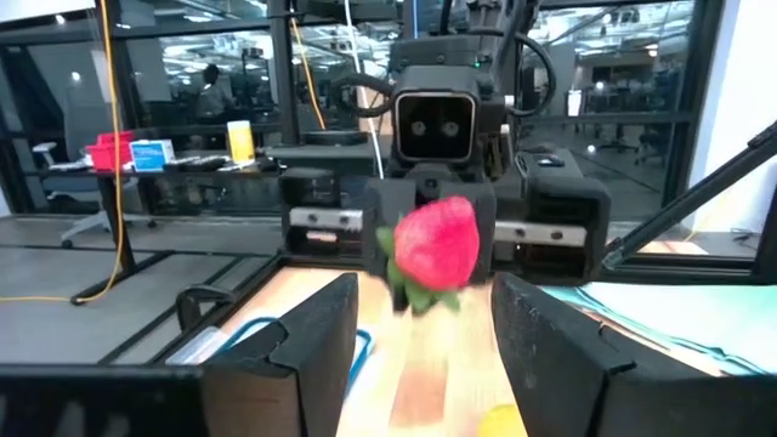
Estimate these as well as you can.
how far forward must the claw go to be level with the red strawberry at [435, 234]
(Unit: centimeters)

3.3 cm.

